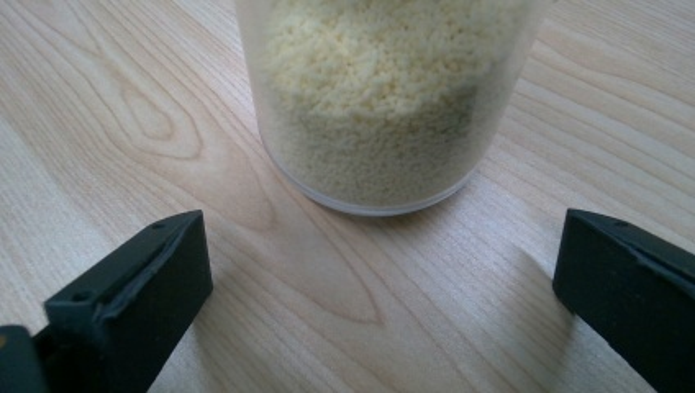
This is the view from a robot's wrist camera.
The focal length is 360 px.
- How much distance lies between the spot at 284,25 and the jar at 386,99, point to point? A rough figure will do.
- approx 30 mm
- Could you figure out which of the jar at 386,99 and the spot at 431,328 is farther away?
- The spot at 431,328, by depth.
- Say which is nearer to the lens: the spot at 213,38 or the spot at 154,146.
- The spot at 154,146, by the look of it.
